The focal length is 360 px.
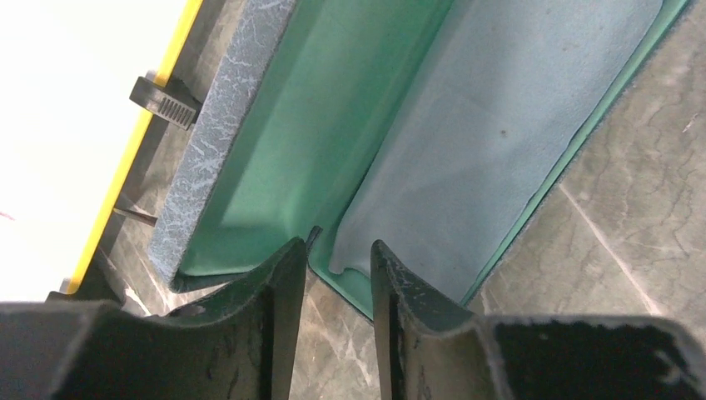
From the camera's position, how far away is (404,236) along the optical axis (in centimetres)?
14.8

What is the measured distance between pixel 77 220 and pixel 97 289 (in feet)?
0.19

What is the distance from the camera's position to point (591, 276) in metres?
0.13

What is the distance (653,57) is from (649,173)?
39 millimetres

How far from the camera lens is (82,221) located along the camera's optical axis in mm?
213

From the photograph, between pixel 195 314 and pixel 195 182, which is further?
pixel 195 182

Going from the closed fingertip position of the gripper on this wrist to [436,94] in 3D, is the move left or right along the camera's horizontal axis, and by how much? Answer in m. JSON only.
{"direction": "right", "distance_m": 0.039}

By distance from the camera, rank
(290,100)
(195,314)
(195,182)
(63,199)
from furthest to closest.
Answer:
(63,199) → (290,100) → (195,182) → (195,314)

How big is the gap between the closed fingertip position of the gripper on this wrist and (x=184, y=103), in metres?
0.11

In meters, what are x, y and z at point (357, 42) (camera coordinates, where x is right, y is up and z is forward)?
(0.002, 0.053, 0.120)

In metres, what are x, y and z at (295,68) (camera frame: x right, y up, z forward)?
(-0.017, 0.041, 0.111)

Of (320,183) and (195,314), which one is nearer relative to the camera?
(195,314)

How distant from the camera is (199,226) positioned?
10.1 centimetres

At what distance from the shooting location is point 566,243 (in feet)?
0.43

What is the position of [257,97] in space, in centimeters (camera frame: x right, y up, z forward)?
(-2.4, 2.6, 9.0)

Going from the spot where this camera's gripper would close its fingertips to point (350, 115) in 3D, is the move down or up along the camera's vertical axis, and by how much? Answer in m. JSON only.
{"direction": "up", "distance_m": 0.050}

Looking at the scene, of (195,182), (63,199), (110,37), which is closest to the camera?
(195,182)

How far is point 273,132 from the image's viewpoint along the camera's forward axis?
0.12 meters

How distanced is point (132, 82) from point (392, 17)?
140mm

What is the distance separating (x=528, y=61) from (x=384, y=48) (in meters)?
0.05

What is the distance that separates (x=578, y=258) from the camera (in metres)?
0.13

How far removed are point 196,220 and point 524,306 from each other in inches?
4.78

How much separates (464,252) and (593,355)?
108 millimetres

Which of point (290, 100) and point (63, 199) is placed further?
point (63, 199)

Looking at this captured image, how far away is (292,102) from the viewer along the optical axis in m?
0.12

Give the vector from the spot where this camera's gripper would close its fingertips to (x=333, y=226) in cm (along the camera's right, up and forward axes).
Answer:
(-0.2, 0.7, 0.6)

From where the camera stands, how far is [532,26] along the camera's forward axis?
0.13 metres
